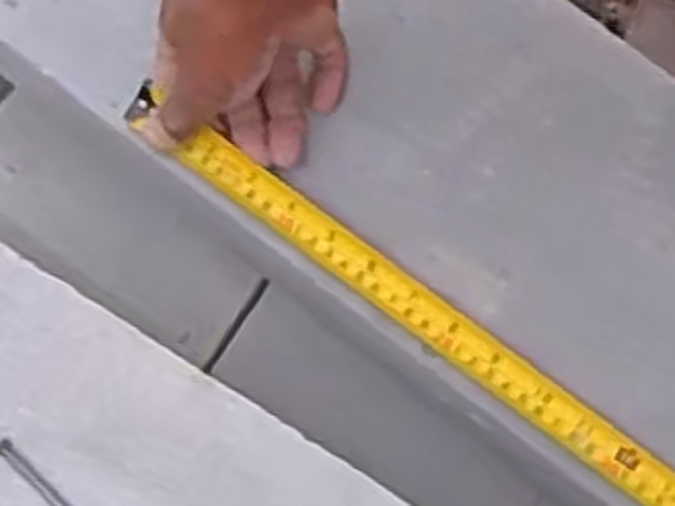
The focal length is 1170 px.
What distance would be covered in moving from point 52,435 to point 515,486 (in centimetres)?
29.2

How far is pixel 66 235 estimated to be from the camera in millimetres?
713

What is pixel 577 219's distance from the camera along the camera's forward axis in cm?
59.0

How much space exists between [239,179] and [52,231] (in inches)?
6.74

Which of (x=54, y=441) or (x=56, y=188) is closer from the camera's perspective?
(x=54, y=441)

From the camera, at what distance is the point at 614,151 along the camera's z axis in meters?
0.601

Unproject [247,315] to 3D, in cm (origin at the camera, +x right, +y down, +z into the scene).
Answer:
(-5.2, 3.7, 68.7)

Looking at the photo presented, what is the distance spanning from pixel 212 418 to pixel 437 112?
0.219 meters

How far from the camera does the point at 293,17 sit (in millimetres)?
526

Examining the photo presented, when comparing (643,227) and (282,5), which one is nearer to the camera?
(282,5)

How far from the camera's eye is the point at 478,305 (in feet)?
1.885

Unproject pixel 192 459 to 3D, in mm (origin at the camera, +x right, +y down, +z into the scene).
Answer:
(-58, 84, 467)

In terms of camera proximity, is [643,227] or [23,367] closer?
[23,367]

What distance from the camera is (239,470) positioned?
464mm

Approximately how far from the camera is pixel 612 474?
1.801 ft

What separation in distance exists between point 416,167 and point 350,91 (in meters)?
0.052

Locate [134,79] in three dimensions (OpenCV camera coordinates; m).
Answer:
(-0.107, -0.091, 0.630)

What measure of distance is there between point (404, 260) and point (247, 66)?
0.405ft

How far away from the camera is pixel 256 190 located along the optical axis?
0.595 m

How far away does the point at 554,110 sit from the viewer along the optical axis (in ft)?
1.981

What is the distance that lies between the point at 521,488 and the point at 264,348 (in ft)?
0.557

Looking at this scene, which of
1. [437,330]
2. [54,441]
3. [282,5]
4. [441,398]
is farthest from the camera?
[441,398]

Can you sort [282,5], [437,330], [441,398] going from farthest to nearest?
[441,398]
[437,330]
[282,5]
